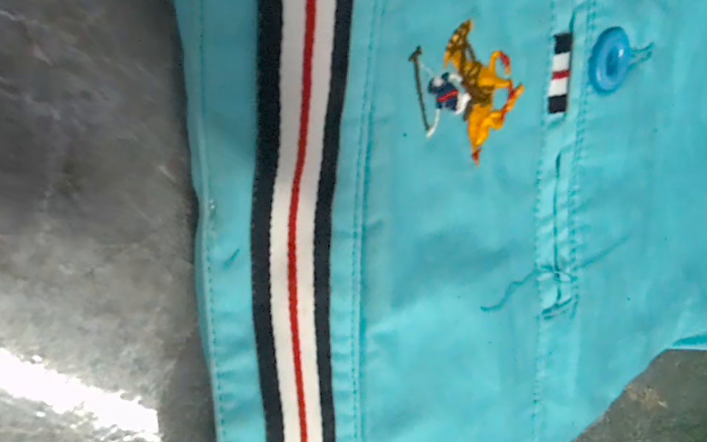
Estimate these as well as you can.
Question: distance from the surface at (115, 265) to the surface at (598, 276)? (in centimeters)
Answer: Around 16.2cm

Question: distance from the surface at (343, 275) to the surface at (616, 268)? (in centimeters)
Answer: Around 11.9cm

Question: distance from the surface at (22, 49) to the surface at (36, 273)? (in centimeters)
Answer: Around 4.4cm

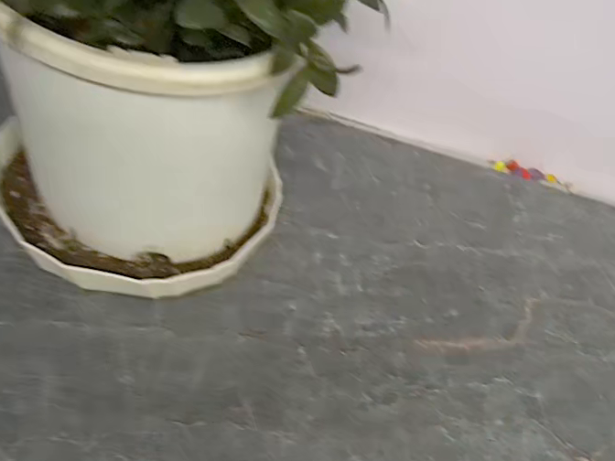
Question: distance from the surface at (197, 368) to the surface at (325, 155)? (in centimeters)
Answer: Around 20.1cm

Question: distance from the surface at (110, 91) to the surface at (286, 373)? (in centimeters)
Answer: Around 16.4cm

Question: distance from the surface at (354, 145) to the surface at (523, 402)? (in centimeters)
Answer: Around 23.4cm

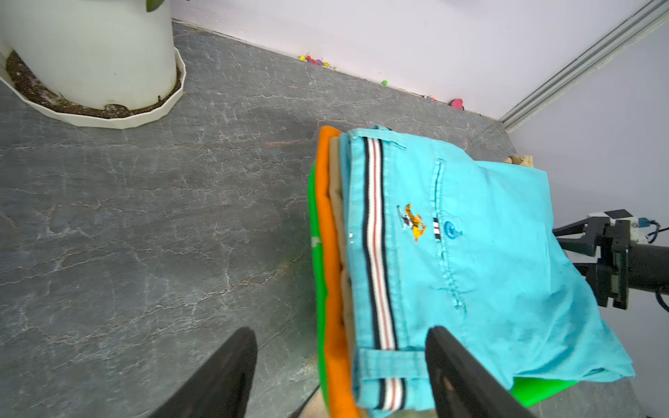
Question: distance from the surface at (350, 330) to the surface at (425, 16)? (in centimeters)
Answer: Around 52.2cm

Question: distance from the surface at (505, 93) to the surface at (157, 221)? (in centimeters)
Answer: Around 83.1cm

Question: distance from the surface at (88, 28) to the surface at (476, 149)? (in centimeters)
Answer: Around 67.5cm

